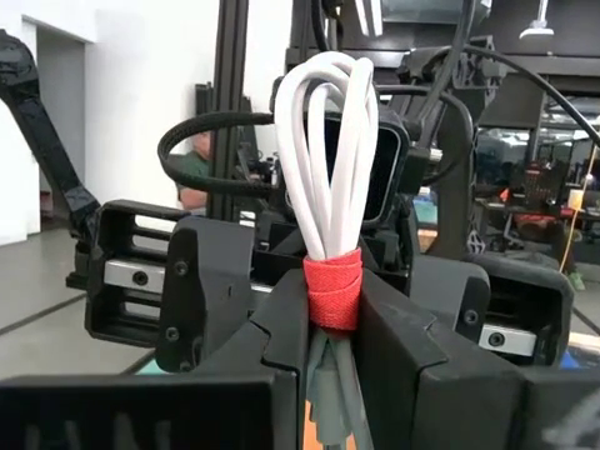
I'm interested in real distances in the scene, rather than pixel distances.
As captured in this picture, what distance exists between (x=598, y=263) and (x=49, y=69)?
17.939 feet

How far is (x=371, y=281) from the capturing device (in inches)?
3.75

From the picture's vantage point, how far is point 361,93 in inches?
3.56

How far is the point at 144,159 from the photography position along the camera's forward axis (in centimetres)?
397.7

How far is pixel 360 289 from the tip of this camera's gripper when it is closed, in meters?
0.018

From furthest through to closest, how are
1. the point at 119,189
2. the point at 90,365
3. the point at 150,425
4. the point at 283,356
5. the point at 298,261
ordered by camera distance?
the point at 119,189, the point at 90,365, the point at 298,261, the point at 283,356, the point at 150,425

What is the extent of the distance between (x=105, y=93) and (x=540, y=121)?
4.152 meters

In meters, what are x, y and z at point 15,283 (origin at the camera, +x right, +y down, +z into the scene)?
(-2.129, 0.435, 3.009)

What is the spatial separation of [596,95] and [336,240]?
4758 millimetres

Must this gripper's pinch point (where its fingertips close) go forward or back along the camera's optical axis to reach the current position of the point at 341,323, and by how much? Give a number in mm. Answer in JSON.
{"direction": "back", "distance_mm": 19}

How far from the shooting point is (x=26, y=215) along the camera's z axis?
3889 millimetres

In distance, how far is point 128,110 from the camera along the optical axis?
12.819 ft

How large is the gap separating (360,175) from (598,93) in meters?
4.757

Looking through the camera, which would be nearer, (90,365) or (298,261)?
(298,261)

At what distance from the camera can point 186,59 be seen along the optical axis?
377.8 centimetres

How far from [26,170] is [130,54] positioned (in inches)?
58.75

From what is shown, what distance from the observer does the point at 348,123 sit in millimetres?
89

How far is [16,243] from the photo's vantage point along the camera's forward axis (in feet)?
12.900

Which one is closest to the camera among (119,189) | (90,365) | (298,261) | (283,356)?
(283,356)

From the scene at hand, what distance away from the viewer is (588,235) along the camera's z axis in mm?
3607

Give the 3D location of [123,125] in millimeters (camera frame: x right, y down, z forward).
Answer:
(-1726, -972, 3938)

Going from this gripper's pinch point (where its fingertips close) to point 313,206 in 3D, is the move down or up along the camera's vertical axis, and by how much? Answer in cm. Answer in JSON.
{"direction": "up", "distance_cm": 2.2}

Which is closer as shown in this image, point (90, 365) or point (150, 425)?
point (150, 425)

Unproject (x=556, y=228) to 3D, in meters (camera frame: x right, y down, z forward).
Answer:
(2.191, 0.026, 3.446)

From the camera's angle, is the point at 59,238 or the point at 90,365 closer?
the point at 90,365

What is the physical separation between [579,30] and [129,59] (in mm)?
4197

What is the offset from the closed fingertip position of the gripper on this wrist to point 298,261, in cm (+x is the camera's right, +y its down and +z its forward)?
(-1.1, -0.4, 4.2)
